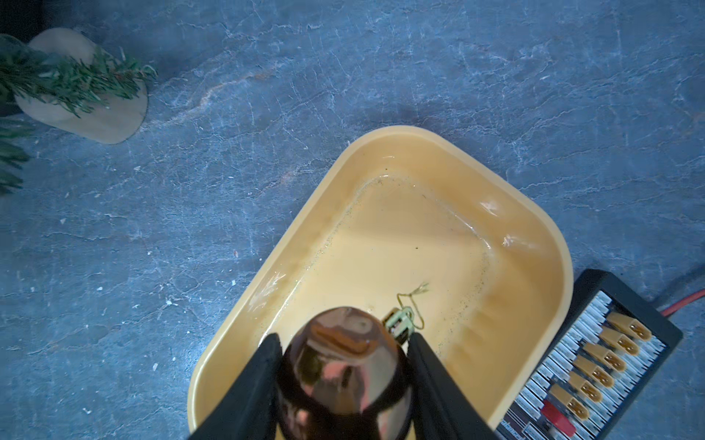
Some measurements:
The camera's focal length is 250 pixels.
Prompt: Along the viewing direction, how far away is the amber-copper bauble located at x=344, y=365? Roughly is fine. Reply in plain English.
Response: The amber-copper bauble located at x=344, y=365 has a depth from the camera of 7 cm.

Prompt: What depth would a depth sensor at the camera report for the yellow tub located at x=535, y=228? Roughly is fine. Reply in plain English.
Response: Along the camera's viewing axis, the yellow tub located at x=535, y=228 is 17 cm out.

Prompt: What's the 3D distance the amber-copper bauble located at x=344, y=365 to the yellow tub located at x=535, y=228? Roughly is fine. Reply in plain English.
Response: The distance of the amber-copper bauble located at x=344, y=365 from the yellow tub located at x=535, y=228 is about 16 cm.

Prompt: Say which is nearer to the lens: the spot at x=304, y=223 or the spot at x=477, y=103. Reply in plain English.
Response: Weighing the spot at x=304, y=223 against the spot at x=477, y=103 for camera distance, the nearer is the spot at x=304, y=223.

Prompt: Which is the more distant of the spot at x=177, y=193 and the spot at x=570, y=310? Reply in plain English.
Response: Looking at the spot at x=177, y=193 and the spot at x=570, y=310, the one further back is the spot at x=177, y=193.

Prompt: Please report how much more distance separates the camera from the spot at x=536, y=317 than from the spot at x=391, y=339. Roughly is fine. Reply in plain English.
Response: Along the optical axis, the spot at x=536, y=317 is offset behind the spot at x=391, y=339 by 9 cm.

